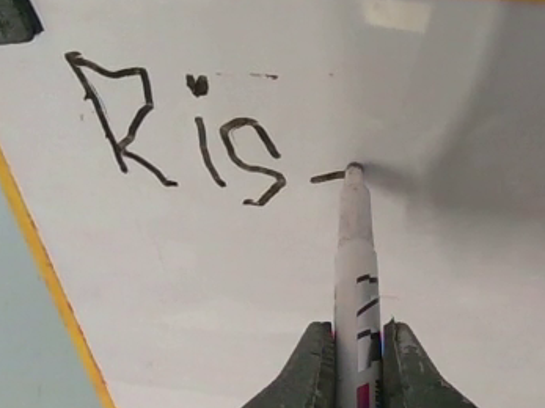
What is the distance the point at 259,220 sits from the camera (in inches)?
8.04

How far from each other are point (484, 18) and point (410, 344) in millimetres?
74

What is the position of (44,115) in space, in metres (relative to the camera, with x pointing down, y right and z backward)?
(-0.025, -0.064, -0.205)

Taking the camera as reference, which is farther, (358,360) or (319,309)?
(319,309)

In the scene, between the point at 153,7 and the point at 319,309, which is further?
the point at 319,309

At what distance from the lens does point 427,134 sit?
6.62 inches

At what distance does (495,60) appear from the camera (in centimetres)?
15.1

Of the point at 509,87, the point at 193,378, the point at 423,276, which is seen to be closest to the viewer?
the point at 509,87

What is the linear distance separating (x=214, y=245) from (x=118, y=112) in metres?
0.050

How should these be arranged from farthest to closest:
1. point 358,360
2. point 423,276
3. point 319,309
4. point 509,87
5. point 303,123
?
point 319,309 → point 423,276 → point 303,123 → point 509,87 → point 358,360

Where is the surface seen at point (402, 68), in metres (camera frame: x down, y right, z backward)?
(-0.032, 0.031, -0.159)

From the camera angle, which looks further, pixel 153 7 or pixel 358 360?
pixel 153 7

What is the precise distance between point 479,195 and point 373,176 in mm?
29

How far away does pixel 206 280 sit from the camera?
22.9 centimetres

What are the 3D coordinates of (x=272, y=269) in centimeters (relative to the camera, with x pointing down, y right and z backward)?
(2.1, 0.1, -21.5)

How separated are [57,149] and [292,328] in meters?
0.093

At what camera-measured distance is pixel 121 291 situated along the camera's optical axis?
0.247 m

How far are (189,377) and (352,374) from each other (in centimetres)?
16.2

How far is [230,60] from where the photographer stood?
17.3cm

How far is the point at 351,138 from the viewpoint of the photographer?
17.6cm

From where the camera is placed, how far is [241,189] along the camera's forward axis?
0.652 ft

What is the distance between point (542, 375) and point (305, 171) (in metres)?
0.104

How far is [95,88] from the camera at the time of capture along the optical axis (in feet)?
0.633
